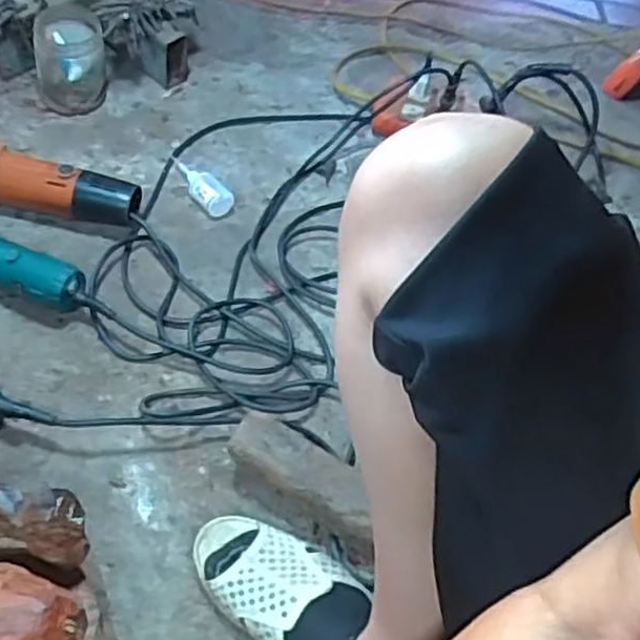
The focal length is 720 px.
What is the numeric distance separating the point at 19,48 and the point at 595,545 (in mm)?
954

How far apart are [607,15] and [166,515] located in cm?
137.6

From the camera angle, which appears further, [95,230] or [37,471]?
[95,230]

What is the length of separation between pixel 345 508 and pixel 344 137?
0.548m

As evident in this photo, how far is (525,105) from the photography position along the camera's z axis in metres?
1.116

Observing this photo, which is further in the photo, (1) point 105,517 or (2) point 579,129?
(2) point 579,129

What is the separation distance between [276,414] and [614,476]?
398 mm

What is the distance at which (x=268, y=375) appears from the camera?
2.444 ft

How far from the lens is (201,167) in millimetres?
933

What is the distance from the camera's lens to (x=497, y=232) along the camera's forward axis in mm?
337

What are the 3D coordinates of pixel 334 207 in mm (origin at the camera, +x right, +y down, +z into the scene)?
(17, -147, 938)

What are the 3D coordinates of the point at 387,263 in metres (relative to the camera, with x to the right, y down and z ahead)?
(0.031, -0.028, 0.353)

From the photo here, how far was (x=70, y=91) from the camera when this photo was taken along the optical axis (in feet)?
3.203

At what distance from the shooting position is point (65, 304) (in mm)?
748

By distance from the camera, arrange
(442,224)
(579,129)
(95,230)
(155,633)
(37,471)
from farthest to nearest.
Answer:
1. (579,129)
2. (95,230)
3. (37,471)
4. (155,633)
5. (442,224)

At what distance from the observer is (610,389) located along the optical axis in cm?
36.1

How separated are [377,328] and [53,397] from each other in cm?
45.3

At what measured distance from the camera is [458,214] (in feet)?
1.104

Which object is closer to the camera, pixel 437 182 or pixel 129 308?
pixel 437 182

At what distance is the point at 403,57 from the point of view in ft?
3.736

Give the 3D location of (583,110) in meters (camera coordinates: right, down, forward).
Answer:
(0.392, -0.318, 1.135)

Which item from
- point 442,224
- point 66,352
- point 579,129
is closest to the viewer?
point 442,224

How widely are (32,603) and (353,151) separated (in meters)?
0.739
